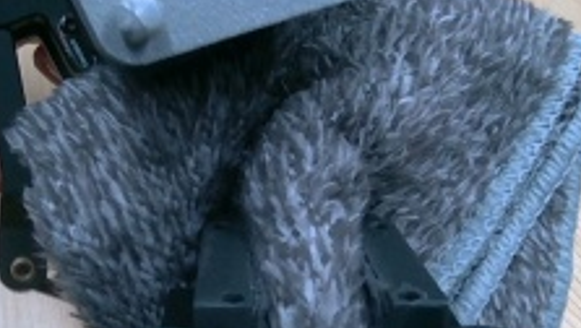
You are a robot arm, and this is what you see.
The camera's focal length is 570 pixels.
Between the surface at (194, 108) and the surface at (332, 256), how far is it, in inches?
1.2 in.
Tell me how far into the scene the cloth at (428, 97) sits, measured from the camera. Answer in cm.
9.9 cm.
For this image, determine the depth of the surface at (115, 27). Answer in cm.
7.6 cm.
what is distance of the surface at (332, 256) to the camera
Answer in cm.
8.3 cm.
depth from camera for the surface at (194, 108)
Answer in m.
0.088 m.
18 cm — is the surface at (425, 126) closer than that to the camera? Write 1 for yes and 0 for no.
1
